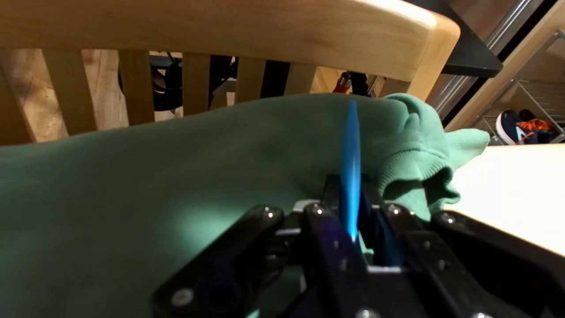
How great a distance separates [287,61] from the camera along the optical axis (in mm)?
268

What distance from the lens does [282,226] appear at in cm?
12.1

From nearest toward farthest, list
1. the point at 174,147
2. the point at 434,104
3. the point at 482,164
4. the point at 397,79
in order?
the point at 174,147, the point at 397,79, the point at 482,164, the point at 434,104

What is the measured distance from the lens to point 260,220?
116 mm

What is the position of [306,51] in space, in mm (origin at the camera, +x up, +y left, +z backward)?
(89, -18, -263)

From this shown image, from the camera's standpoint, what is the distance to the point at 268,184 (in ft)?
0.554

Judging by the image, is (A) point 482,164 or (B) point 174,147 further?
(A) point 482,164

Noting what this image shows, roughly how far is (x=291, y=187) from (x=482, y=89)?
145.9 cm

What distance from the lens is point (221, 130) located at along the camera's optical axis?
0.180 metres

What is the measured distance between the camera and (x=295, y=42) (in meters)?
0.257

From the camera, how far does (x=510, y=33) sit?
1.194m

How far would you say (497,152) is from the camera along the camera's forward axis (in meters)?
0.335

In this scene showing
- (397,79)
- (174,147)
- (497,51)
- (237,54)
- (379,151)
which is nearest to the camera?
(174,147)

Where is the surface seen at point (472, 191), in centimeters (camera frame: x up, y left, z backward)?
(-2.7, -16.7, -28.9)

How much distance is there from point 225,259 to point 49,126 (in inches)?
53.43

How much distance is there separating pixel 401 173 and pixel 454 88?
1433mm

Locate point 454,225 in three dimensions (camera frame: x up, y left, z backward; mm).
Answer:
(-23, -60, -114)

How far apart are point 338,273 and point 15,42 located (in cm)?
24.1

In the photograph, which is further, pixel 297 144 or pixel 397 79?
pixel 397 79

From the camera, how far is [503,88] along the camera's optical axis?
1333 millimetres

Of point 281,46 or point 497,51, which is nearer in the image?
point 281,46

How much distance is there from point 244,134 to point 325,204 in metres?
0.072

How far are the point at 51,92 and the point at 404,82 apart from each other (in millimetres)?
1398
